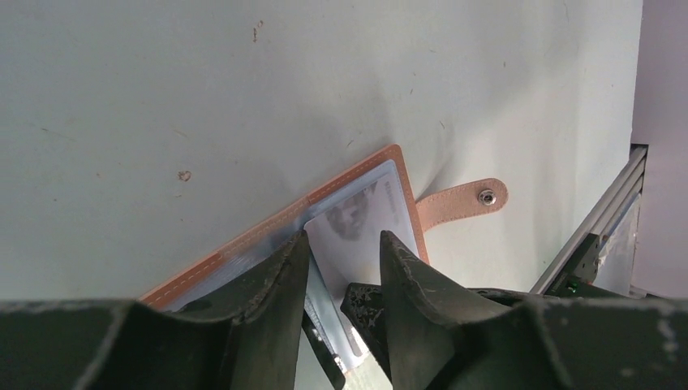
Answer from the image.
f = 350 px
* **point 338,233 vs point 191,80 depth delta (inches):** 1.9
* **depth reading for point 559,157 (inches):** 12.8
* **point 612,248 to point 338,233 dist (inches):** 19.7
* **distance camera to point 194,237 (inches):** 5.0
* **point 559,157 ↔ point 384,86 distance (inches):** 9.4
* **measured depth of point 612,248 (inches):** 19.2
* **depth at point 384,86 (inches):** 6.7
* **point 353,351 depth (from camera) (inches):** 7.4
